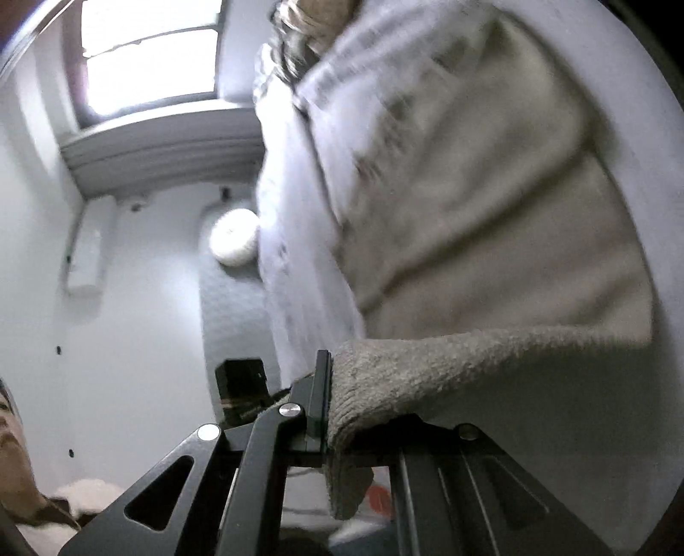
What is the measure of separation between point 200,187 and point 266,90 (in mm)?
1420

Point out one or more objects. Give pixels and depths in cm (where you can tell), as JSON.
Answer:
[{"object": "window", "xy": [145, 51]}, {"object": "round white cushion", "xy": [235, 239], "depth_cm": 147.0}, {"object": "garment", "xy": [491, 223], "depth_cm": 18.9}, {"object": "blanket", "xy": [299, 239], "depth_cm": 69.1}]

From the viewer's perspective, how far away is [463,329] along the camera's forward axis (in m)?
0.234

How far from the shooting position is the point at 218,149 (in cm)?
173.7

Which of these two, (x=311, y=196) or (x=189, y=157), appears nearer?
(x=311, y=196)

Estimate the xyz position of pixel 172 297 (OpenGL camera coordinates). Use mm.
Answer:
(-1220, -48, -1668)

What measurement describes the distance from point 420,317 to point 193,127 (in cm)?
202.1

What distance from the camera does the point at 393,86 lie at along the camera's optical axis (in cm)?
26.0

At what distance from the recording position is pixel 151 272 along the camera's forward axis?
5.457 feet

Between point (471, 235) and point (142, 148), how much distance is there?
88.60 inches

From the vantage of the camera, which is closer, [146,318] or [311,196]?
[311,196]

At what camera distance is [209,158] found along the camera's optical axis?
5.860 feet

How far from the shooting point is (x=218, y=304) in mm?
1484

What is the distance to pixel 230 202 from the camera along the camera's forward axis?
5.901 ft

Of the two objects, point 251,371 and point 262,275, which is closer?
point 251,371

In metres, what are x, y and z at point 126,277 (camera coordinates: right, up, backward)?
(-1.657, 0.104, -1.574)

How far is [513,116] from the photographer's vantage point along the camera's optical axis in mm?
137

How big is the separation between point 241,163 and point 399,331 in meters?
2.186
